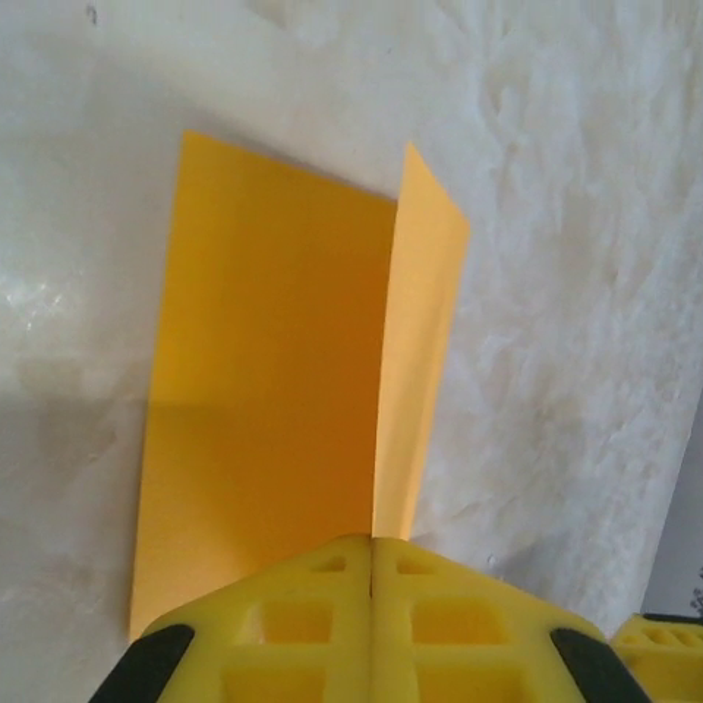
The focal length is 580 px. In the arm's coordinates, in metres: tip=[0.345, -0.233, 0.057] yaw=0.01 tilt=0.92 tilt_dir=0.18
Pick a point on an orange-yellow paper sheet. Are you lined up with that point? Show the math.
Orange-yellow paper sheet: pixel (270, 462)
Where the gripper would land if lowered straight down: (208, 482)
Offset right in the image ≈ 0.017 m
Offset up in the image ≈ -0.002 m
Image right, in the arm's axes = (cos(yaw), sin(yaw)) = (cos(0.01), sin(0.01)) = (1.000, 0.010)
Image up, in the arm's axes = (-sin(yaw), cos(yaw)) = (-0.010, 1.000)
Move = offset right · image right + offset up · image up = 0.017 · (1.000, 0.010) + (-0.002) · (-0.010, 1.000) = (0.017, -0.002) m
Target = tip + move = (0.345, -0.233) + (0.017, -0.002) = (0.362, -0.235) m
Length of the move = √(0.017² + (-0.002)²) = 0.017 m
Lined up (within 0.02 m)? 0.017 < 0.02, so yes
